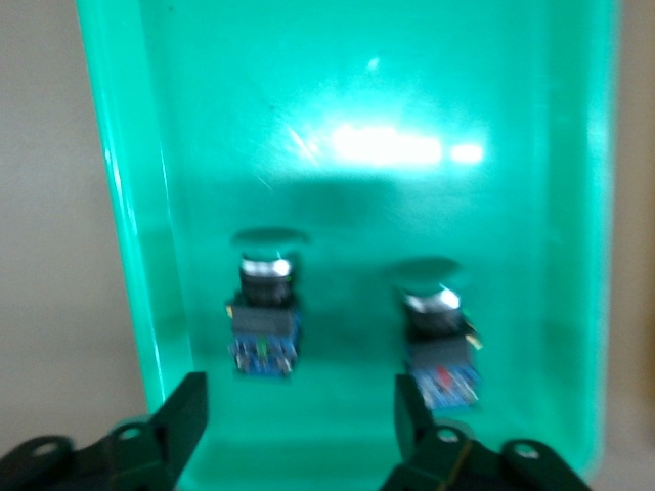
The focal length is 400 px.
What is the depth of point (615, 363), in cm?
23.2
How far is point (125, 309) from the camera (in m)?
0.244
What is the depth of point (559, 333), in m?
0.222
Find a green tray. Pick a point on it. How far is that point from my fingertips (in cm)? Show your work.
Where the fingertips would meet: pixel (304, 391), depth: about 16.4 cm
Green tray: pixel (389, 92), depth: about 21.2 cm
Forward = object depth - fingertip depth = 21.2 - 16.4 = 4.8 cm
Right of the fingertips: about 4.3 cm
Down from the fingertips: about -14.3 cm
Straight-line distance = sqrt(forward^2 + right^2 + down^2) = sqrt(4.8^2 + 4.3^2 + (-14.3)^2) = 15.7 cm
